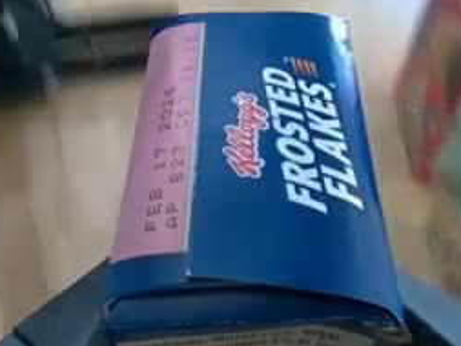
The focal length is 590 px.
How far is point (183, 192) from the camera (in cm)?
8.4
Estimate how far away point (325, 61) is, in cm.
10.0
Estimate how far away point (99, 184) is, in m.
0.485
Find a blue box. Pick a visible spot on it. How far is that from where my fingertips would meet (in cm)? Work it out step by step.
Where the fingertips would meet: at (246, 283), depth ≈ 10.9 cm
Blue box: at (257, 326), depth ≈ 7.5 cm
Ahead = object depth - fingertip depth = 7.5 - 10.9 = -3.4 cm
Right of the fingertips ≈ -0.2 cm
Down from the fingertips ≈ 0.0 cm
Straight-line distance = sqrt(ahead^2 + right^2 + down^2) = sqrt((-3.4)^2 + (-0.2)^2 + 0.0^2) = 3.4 cm
